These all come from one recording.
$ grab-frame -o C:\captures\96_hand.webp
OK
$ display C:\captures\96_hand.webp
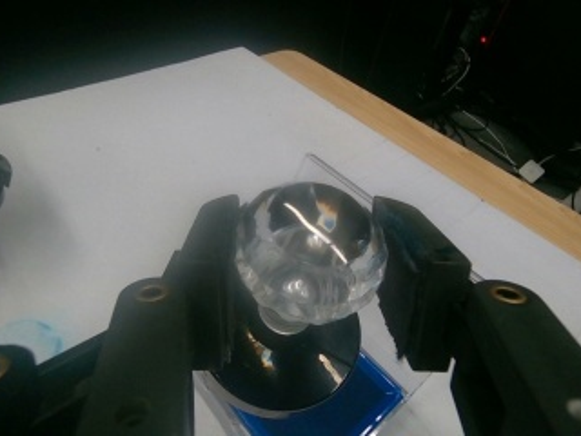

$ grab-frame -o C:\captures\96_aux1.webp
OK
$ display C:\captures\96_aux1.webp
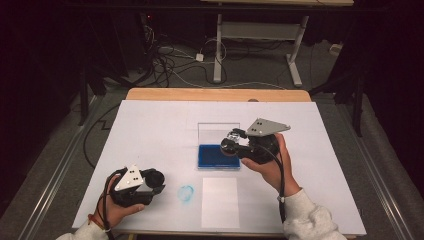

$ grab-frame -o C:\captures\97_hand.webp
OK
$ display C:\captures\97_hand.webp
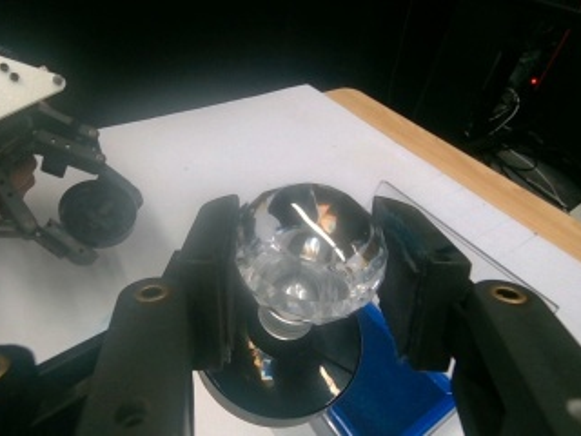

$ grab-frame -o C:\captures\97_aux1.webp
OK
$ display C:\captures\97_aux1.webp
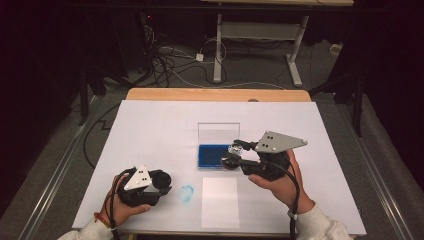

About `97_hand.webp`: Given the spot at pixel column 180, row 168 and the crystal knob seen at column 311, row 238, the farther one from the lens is the spot at pixel column 180, row 168.
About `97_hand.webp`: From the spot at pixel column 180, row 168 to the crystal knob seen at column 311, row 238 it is 38.6 centimeters.
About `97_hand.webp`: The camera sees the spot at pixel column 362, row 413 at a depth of 24.6 centimeters.
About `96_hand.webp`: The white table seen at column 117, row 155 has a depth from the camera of 37.3 centimeters.
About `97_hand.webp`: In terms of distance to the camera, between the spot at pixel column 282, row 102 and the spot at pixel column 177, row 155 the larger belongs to the spot at pixel column 282, row 102.
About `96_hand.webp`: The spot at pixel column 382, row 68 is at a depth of 139.6 centimeters.
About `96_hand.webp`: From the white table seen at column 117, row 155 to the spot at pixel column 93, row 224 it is 9.2 centimeters.
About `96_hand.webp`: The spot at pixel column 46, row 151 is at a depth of 36.5 centimeters.
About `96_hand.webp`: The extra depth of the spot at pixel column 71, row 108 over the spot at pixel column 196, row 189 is 6.5 centimeters.
